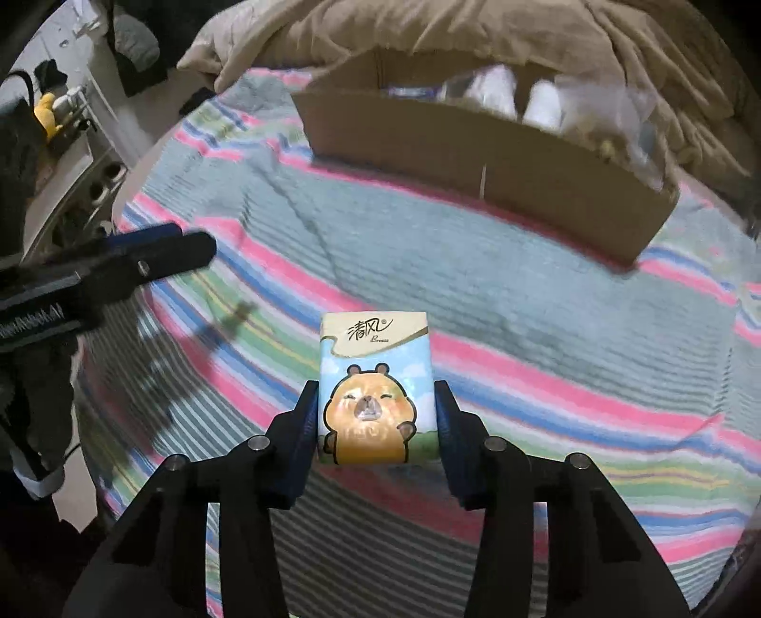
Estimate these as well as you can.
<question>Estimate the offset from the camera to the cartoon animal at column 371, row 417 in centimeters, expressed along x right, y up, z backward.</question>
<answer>(-0.2, -3.7, -9.9)</answer>
